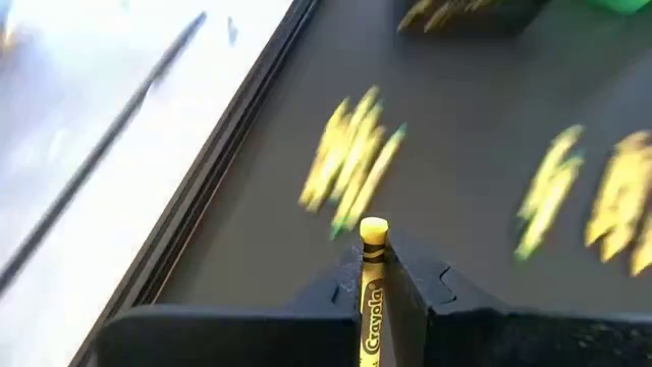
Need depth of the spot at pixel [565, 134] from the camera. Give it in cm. ~26.1 centimetres
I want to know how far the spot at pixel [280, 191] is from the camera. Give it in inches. ~10.9 inches
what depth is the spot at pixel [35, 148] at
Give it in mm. ~379 millimetres
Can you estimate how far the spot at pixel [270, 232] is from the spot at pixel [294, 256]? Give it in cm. ~2.9 centimetres
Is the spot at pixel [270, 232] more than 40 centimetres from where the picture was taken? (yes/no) No
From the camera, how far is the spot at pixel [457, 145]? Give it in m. ~0.272 metres
